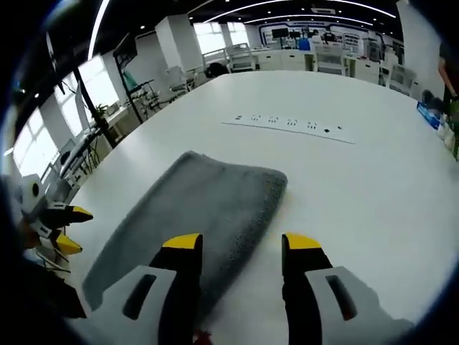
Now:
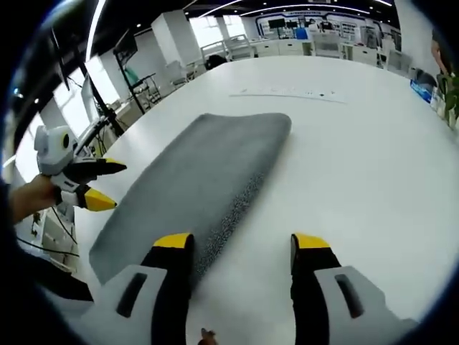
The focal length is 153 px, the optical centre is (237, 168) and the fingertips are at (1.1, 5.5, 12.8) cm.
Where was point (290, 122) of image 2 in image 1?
[286, 181]
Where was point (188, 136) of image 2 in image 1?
[172, 178]
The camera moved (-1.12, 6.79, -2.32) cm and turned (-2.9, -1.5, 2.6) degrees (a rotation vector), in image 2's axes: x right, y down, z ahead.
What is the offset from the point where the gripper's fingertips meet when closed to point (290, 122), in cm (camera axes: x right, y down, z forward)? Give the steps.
Same point in image 1: (286, 181)
Lens distortion: too large to triangulate
Depth by eye ≈ 19.7 cm
Right of the camera ≈ 7.4 cm
Down from the camera ≈ -6.3 cm
From the fingertips = (right, down, depth) - fingertips = (7.4, -6.3, 19.7) - (1.1, 5.5, 12.8) = (6.3, -11.8, 6.9) cm
Would closing now pinch that exact spot? no
